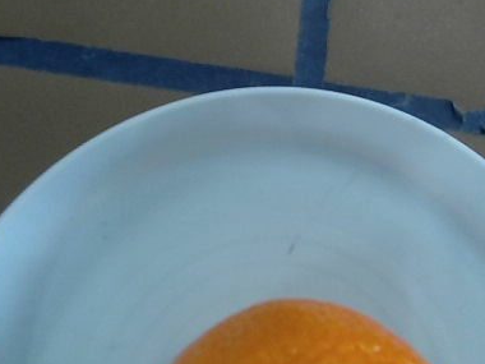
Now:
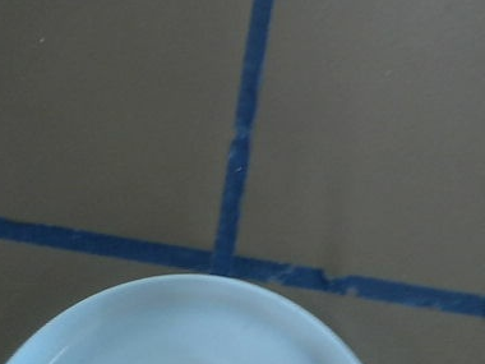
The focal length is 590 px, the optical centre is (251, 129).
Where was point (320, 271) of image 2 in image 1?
[448, 103]
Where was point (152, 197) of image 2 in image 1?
[200, 1]
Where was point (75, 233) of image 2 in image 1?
[87, 51]
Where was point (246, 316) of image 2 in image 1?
[357, 157]
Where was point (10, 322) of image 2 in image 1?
out of view
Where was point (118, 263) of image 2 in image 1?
[153, 95]
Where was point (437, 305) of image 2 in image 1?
out of view
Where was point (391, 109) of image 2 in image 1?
out of view
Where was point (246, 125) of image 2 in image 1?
out of view
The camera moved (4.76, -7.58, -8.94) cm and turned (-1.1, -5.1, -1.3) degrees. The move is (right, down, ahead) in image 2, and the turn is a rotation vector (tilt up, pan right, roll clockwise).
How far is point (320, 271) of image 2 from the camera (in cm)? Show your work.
Match in image 1: (448, 103)
Lens distortion: small
Without the rotation = (448, 103) rotated by (1.1, 5.1, 1.3) degrees = (509, 96)
Parallax in x = 509 - 320 = 189 px
Pixels from centre = 509 - 251 = 258 px
Depth = (focal length * move right - pixels from centre * move ahead) / parallax = (590 * 4.76 - 258 * (-8.94)) / 189 = (2808.4 - (-2306.52)) / 189 = 5114.92 / 189 = 27.1 cm
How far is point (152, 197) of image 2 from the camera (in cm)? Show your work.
Match in image 1: (200, 1)
Lens distortion: small
Without the rotation = (200, 1) rotated by (1.1, 5.1, 1.3) degrees = (256, -11)
Parallax in y = -11 - 197 = -208 px
Pixels from centre = -11 - 129 = -140 px
Depth = (focal length * move down - pixels from centre * move ahead) / parallax = (590 * (-7.58) - (-140) * (-8.94)) / (-208) = (-4472.2 - 1251.6) / (-208) = -5723.8 / (-208) = 27.5 cm
